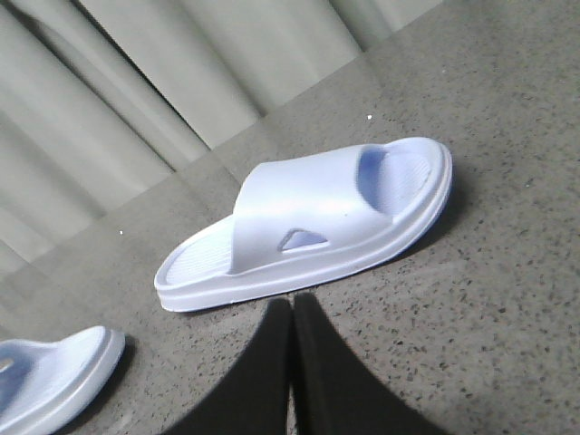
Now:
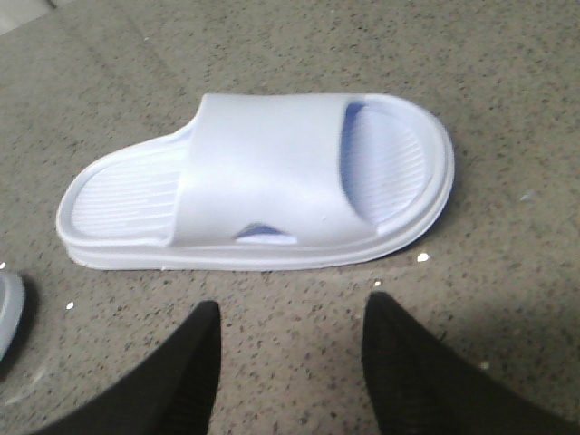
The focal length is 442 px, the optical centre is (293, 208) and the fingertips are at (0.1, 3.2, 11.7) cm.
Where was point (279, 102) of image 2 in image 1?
[310, 158]
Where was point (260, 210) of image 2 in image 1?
[296, 218]
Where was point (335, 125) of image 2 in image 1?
[354, 159]
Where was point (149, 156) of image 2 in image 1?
[224, 229]
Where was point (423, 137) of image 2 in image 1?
[427, 153]
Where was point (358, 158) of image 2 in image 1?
[382, 187]
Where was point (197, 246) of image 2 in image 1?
[253, 267]
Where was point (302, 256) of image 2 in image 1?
[337, 261]
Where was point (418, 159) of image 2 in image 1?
[424, 168]
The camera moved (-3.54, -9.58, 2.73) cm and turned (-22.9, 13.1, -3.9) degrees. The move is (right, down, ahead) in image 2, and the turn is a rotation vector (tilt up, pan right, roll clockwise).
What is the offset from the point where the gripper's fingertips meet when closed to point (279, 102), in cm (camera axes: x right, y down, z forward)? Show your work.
Same point in image 1: (310, 158)
Lens distortion: small
With the camera's turn undone = (310, 158) rotated by (22.9, -13.1, 3.9) degrees = (212, -46)
Shift in y = -46 − 102 = -148 px
Pixels from centre = -46 − 208 = -254 px
Depth = (focal length × move down − pixels from centre × move ahead) / shift = (442 × (-9.58) − (-254) × 2.73) / (-148) = (-4234.36 − (-693.42)) / (-148) = -3540.94 / (-148) = 23.9 cm
Right of the camera = (x − centre x) × depth / focal length = (279 − 293) × 23.9 / 442 = -0.8 cm
Down from the camera = (y − centre y) × depth / focal length = (102 − 208) × 23.9 / 442 = -5.7 cm
From the fingertips = (right, down, depth) − fingertips = (-0.8, -5.7, 23.9) − (0.1, 3.2, 11.7) = (-0.9, -8.9, 12.2) cm
Is that point where the fingertips would close? no
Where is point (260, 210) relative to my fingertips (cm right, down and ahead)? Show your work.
Same point in image 1: (296, 218)
Lens distortion: small
With the camera's turn undone = (296, 218) rotated by (22.9, -13.1, 3.9) degrees = (194, 26)
Shift in y = 26 − 210 = -184 px
Pixels from centre = 26 − 208 = -182 px
Depth = (focal length × move down − pixels from centre × move ahead) / shift = (442 × (-9.58) − (-182) × 2.73) / (-184) = (-4234.36 − (-496.86)) / (-184) = -3737.5 / (-184) = 20.3 cm
Right of the camera = (x − centre x) × depth / focal length = (260 − 293) × 20.3 / 442 = -1.5 cm
Down from the camera = (y − centre y) × depth / focal length = (210 − 208) × 20.3 / 442 = 0.1 cm
From the fingertips = (right, down, depth) − fingertips = (-1.5, 0.1, 20.3) − (0.1, 3.2, 11.7) = (-1.6, -3.1, 8.6) cm
Is that point where the fingertips would close? no
